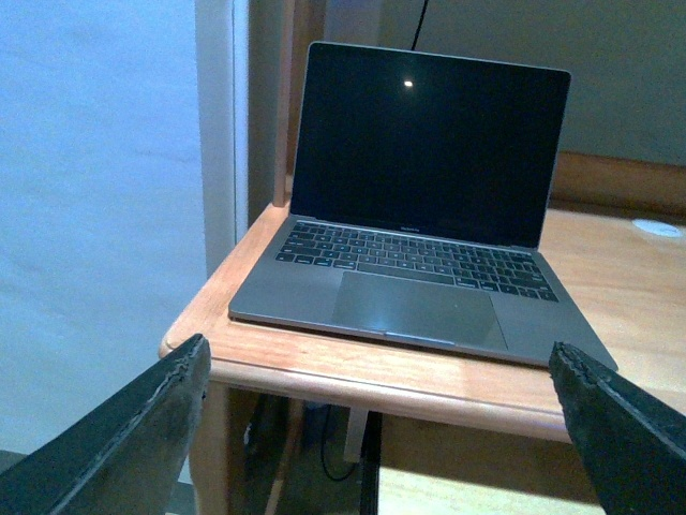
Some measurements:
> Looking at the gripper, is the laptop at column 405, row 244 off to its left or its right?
right
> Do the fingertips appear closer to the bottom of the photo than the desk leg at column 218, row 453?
no
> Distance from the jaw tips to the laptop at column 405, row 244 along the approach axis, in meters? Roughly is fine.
0.36
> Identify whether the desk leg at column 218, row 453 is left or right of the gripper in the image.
left
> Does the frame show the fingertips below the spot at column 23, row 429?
no
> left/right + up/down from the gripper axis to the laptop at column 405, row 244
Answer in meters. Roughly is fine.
0.06 right, 0.15 down
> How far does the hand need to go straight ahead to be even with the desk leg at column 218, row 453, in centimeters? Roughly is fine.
15
